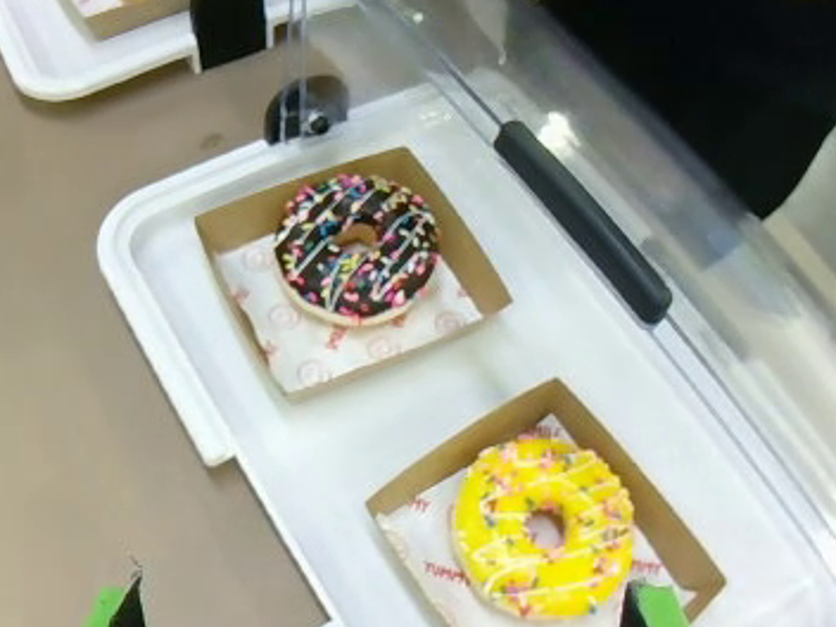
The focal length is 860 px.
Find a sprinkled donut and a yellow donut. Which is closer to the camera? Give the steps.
Sprinkled donut: pixel (357, 241), depth ≈ 48.0 cm
Yellow donut: pixel (526, 478), depth ≈ 41.9 cm
Compare the depths: 41.9 < 48.0
Closer: yellow donut
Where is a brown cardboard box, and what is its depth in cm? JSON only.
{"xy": [680, 549], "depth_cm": 41.7}
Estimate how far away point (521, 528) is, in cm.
41.0
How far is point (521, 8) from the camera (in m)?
0.383
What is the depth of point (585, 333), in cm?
50.0
